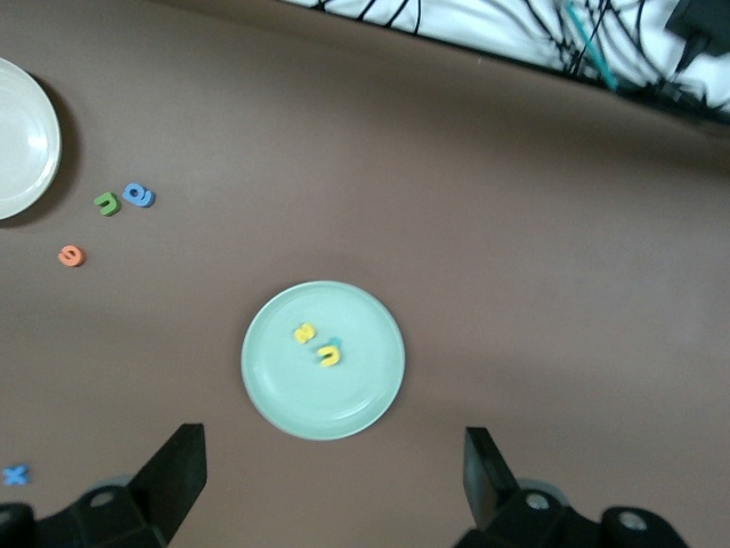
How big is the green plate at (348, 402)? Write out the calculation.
True span ~ 20.2 cm
Edge pixels: (241, 360), (405, 360)
Span in the image = 405 - 241 = 164 px
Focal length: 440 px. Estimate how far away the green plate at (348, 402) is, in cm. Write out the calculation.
Depth = focal length * true span / span in the image = 440 * 20.2 / 164 = 54.2 cm
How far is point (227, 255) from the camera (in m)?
0.56
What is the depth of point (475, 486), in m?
0.13
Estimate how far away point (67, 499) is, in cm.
57.4
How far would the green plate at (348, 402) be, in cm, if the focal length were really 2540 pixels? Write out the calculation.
Depth = focal length * true span / span in the image = 2540 * 20.2 / 164 = 312.9 cm
